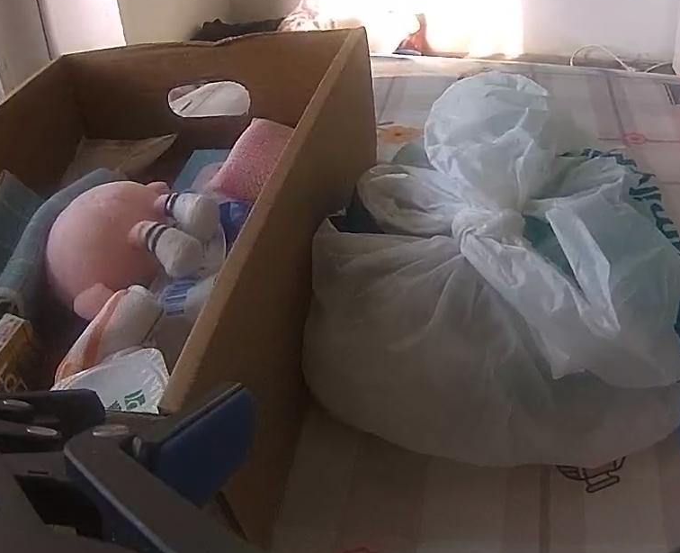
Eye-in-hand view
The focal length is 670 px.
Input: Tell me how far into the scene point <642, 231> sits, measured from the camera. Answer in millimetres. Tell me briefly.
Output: Point <642, 231> appears at a camera distance of 298 millimetres.
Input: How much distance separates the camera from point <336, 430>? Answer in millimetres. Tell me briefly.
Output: The photo places point <336, 430> at a depth of 355 millimetres.
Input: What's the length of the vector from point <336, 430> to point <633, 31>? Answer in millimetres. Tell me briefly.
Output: Between point <336, 430> and point <633, 31>, the distance is 1814 millimetres.
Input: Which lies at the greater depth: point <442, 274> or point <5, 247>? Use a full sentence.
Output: Between point <442, 274> and point <5, 247>, the object deeper in the scene is point <5, 247>.
